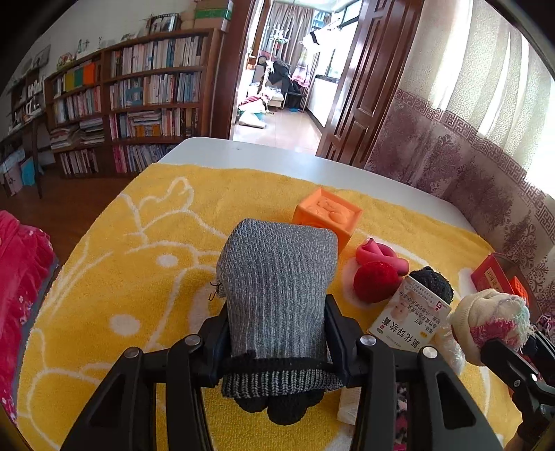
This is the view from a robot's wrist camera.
If you measured straight from the grey knitted sock near (x=278, y=284) to the point at (x=316, y=119) with a ruler, what would you get? Give it in m.

approx. 4.082 meters

What's the range from the camera to the yellow towel near (x=121, y=278)? Give it in m.

approx. 0.146 meters

Compute the depth of the small medicine box near (x=409, y=316) in camera coordinates. Give it in m.

approx. 0.125 meters

What's the distance to the red ball near (x=376, y=281) from the camera position? Give it in m.

approx. 0.168 meters

Depth estimate for the pink foam curler near (x=378, y=255), please. Give it in m.

approx. 0.198 meters

Determine whether the point at (x=188, y=111) is positioned at a distance of less than 0.5 meters from the camera.

no

Which one is farther, camera-wise: the point at (x=129, y=117) or the black sock near (x=434, y=283)?

the point at (x=129, y=117)

